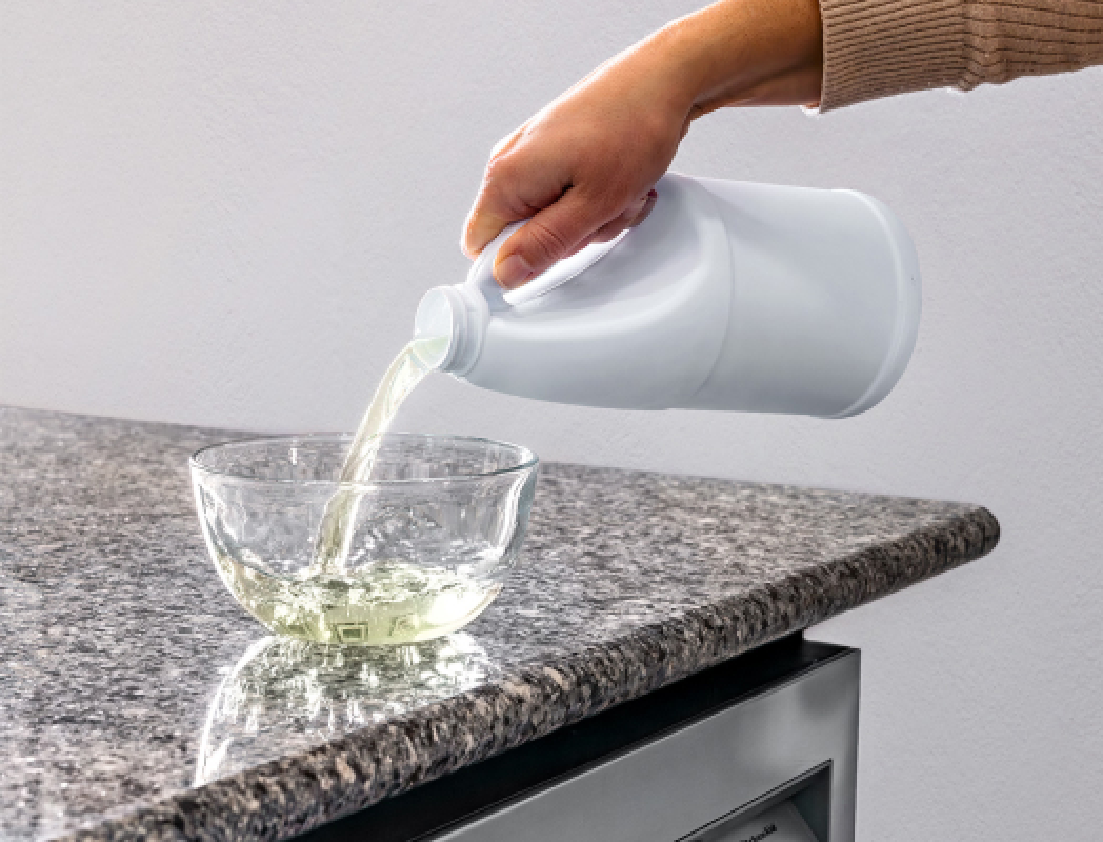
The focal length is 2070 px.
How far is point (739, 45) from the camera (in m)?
1.196
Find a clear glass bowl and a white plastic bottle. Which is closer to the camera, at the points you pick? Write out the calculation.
Clear glass bowl: pixel (392, 531), depth ≈ 101.3 cm
White plastic bottle: pixel (702, 308), depth ≈ 116.3 cm
Depths: 101.3 < 116.3
Closer to the camera: clear glass bowl
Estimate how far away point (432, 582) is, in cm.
101.9
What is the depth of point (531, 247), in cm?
111.2
